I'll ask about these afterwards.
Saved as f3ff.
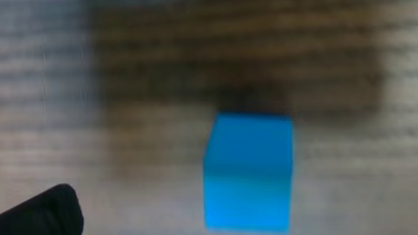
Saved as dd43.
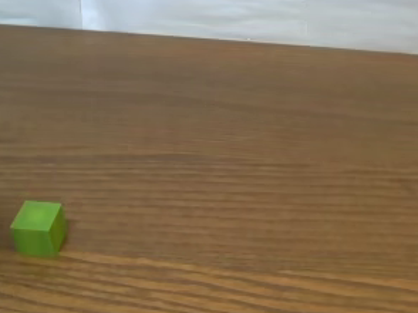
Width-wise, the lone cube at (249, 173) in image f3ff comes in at 2.5 cm.
